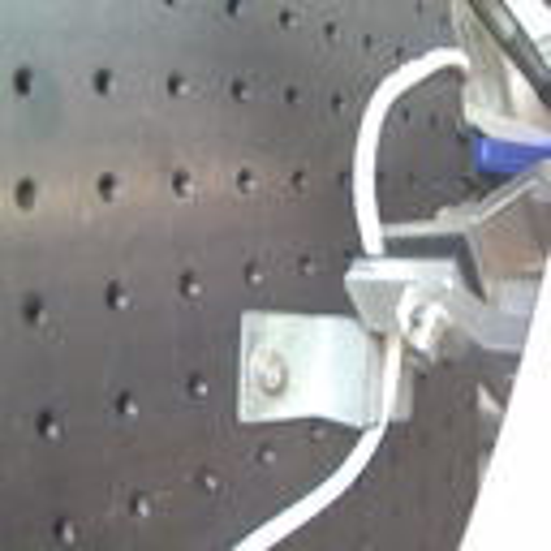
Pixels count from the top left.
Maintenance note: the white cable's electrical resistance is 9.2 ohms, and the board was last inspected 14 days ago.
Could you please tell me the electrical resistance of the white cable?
The white cable's electrical resistance is 9.2 ohms.
Need the farther of point 88,191 and point 204,389 from the camera.
point 204,389
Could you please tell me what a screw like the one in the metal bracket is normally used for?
Fastening parts together
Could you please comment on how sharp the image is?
Somewhat blurry and low resolution
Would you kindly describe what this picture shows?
A white cable runs past metal brackets and clamp-like parts in front of a dark board full of evenly spaced holes.
What is the distance between the camera and point 71,200, in centimeters? Leave out the unit.
12.2
Report the depth value at the bit shiny located at 131,217. Answer in centimeters. Leave out the unit.
13.3
